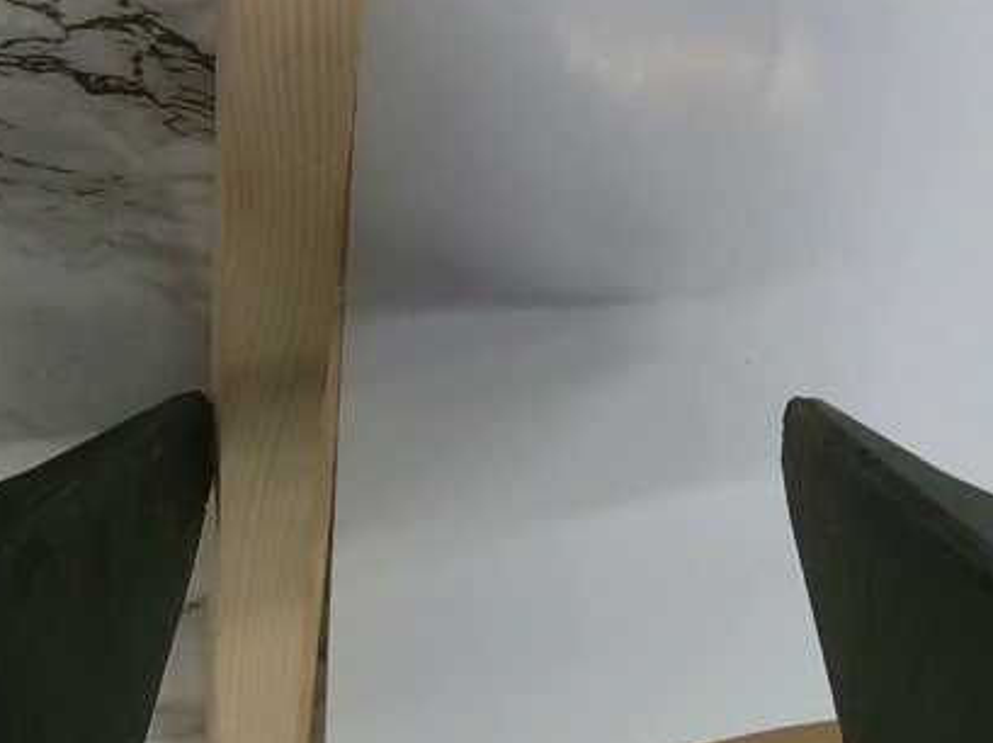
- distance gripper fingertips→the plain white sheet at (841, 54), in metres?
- It's 0.084 m.
